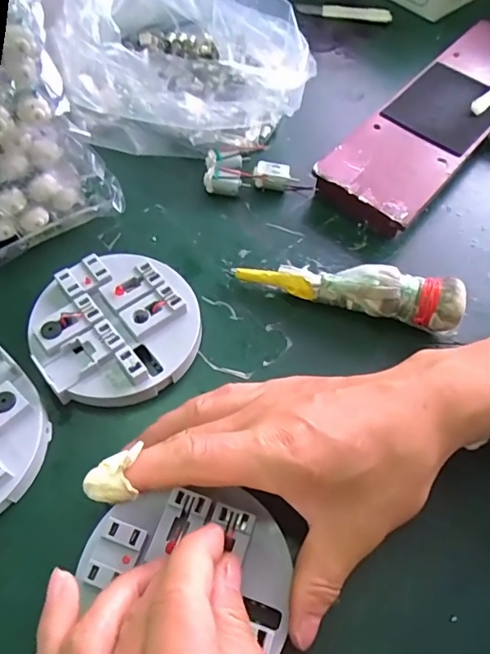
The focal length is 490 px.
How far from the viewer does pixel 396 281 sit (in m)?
0.31

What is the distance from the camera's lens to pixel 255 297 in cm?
34.3

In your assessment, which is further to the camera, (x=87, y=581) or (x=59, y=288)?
(x=59, y=288)

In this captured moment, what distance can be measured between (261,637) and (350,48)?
51.4 cm

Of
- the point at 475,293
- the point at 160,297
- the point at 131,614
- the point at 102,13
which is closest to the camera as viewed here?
the point at 131,614

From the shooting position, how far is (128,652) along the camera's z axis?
17.4 cm

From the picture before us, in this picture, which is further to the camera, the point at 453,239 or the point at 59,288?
the point at 453,239

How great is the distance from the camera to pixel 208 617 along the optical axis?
175 millimetres

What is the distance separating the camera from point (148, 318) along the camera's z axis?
30.7 centimetres

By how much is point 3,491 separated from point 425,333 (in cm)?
26.6

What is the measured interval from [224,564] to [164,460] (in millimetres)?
56

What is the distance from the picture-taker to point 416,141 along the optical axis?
0.39 metres

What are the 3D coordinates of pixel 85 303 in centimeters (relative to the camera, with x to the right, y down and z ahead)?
(-9.9, -1.5, 30.9)

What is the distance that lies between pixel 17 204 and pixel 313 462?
0.26 meters

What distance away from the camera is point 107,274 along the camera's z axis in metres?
0.32

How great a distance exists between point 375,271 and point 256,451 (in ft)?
0.50

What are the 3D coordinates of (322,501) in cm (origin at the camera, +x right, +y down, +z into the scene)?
(3.7, 8.2, 23.0)

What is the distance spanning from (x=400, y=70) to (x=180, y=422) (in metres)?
0.44

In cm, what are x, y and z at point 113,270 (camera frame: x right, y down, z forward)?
(-8.5, -3.7, 32.3)

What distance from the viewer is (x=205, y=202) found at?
390mm

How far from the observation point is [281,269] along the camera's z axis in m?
0.33

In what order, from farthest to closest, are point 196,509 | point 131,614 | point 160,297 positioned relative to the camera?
point 160,297 → point 196,509 → point 131,614

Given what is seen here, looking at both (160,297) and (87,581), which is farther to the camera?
(160,297)
